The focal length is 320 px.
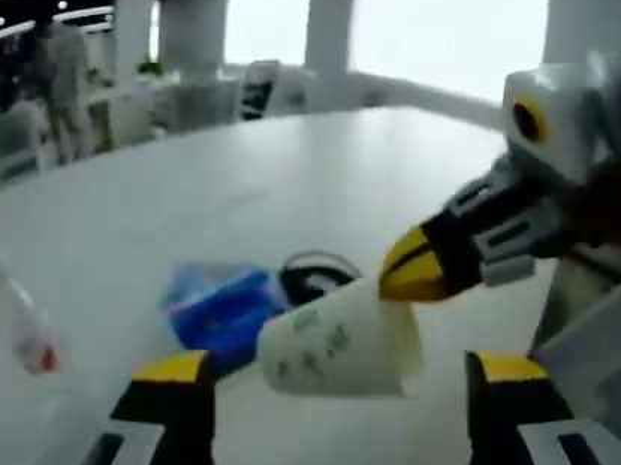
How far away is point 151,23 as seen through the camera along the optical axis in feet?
13.551

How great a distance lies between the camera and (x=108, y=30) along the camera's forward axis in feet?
12.987

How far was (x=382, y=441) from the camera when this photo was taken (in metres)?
0.234

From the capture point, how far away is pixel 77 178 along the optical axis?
71.1cm

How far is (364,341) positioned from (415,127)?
4.774 feet

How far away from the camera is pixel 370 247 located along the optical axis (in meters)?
0.508

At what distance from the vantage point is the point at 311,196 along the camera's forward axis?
2.160ft

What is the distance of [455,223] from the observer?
6.90 inches

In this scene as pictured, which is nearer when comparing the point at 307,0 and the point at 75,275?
the point at 75,275

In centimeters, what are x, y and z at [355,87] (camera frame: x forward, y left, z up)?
(278.6, -41.1, 138.2)

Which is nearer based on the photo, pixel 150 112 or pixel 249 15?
pixel 150 112

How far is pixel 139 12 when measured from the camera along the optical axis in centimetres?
387.9

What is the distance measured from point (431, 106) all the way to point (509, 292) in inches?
92.64

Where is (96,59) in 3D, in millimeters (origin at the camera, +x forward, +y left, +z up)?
(4019, 3847, 2965)

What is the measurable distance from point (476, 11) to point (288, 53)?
220.7 centimetres

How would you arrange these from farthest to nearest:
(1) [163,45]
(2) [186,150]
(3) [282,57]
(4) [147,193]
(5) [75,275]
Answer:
(1) [163,45] > (3) [282,57] > (2) [186,150] > (4) [147,193] > (5) [75,275]

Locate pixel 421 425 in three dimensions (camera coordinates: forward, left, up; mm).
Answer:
(245, -100, -182)

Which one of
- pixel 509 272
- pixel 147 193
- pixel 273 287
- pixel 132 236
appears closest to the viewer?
pixel 509 272

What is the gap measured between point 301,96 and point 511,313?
2326 mm

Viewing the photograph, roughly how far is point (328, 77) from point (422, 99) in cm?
105.9

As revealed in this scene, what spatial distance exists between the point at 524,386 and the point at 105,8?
654.8 cm

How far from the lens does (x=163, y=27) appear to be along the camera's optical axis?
473.8 cm
